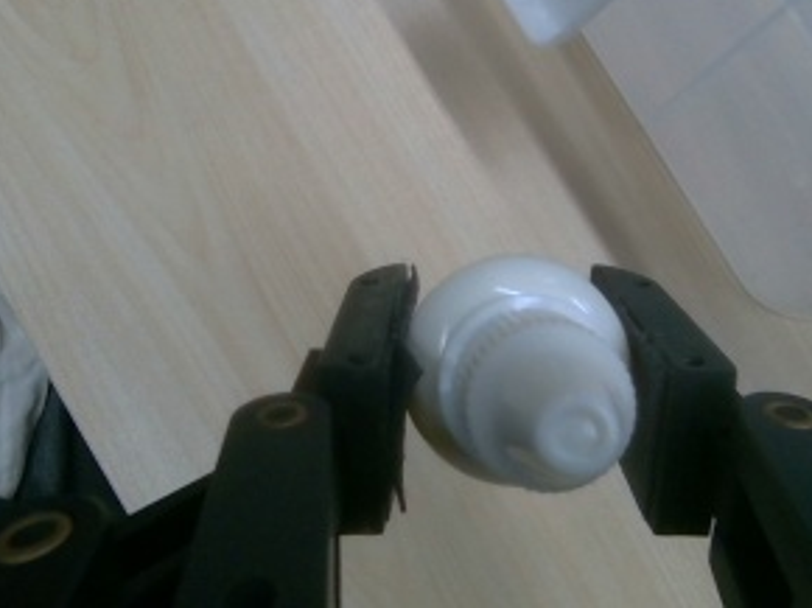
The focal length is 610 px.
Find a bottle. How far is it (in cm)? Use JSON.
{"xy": [522, 404], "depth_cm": 7.1}
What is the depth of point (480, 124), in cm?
21.2
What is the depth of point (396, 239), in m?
0.207
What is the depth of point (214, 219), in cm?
20.3
